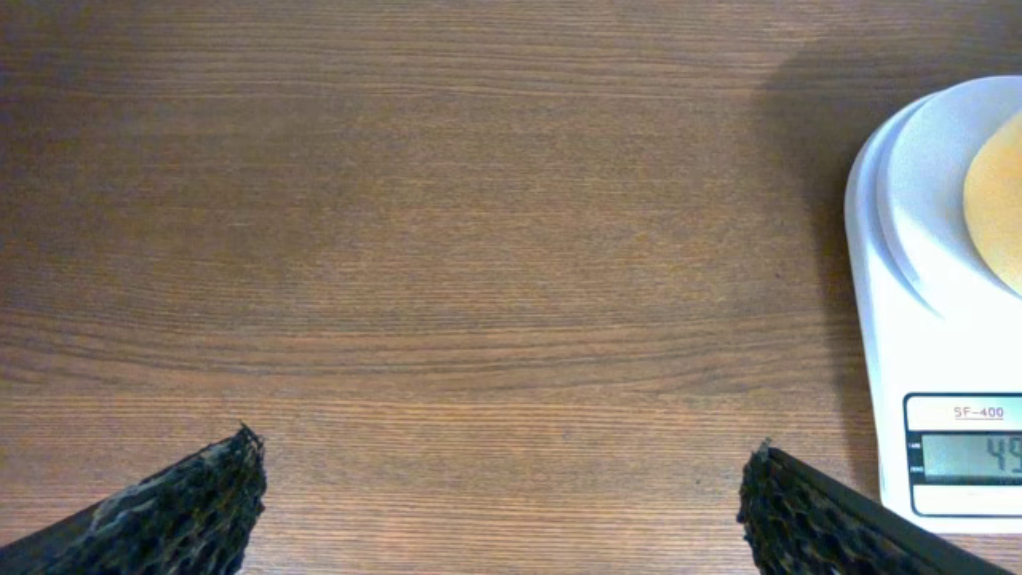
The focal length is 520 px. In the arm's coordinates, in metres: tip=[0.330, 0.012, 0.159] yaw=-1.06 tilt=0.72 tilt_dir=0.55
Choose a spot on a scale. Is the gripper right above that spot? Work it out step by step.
Scale: pixel (934, 304)
Going straight down, the gripper lands at: (521, 445)
Gap right in the picture ≈ 0.194 m
Gap up in the picture ≈ 0.066 m
Picture right, in the arm's axes = (cos(yaw), sin(yaw)) = (cos(-1.06), sin(-1.06)) = (0.489, -0.872)
Picture up, in the arm's axes = (-sin(yaw), cos(yaw)) = (0.872, 0.489)
Move = gap right × picture right + gap up × picture up = 0.194 × (0.489, -0.872) + 0.066 × (0.872, 0.489) = (0.152, -0.137) m
Goal = tip + move = (0.330, 0.012) + (0.152, -0.137) = (0.482, -0.125) m
Distance to move = √(0.152² + (-0.137)²) = 0.205 m
Lined up (within 0.02 m)? 0.205 ≥ 0.02, so no
